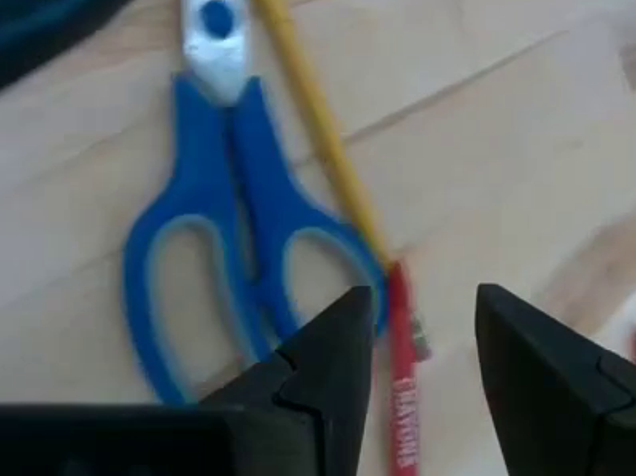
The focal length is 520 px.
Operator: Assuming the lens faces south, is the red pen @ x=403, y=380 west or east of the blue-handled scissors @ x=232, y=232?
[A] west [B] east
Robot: A
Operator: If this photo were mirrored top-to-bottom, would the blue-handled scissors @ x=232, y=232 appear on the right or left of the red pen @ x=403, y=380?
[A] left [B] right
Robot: A
